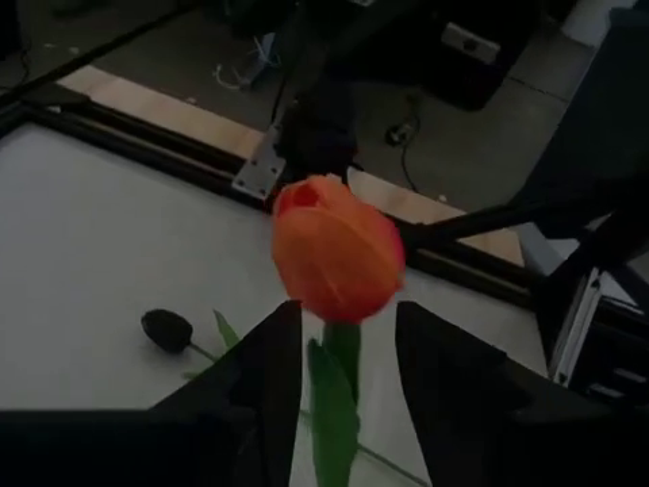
[request] How far is the point at [87, 345] from me, looking through this camera?
[reply] around 37.6 centimetres
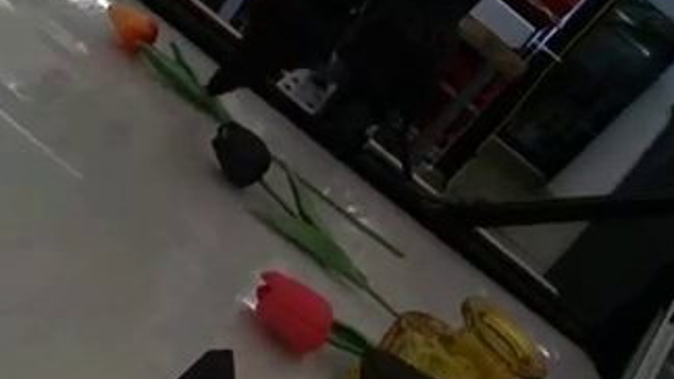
[request] How far is the point at [406, 30] from me, looking through this camera?
[reply] around 65.2 centimetres
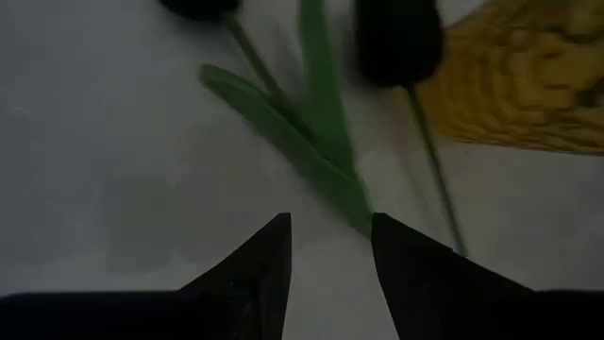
[request] How far is the point at [243, 167] from me, looking through this camera?
[reply] around 13.4 centimetres
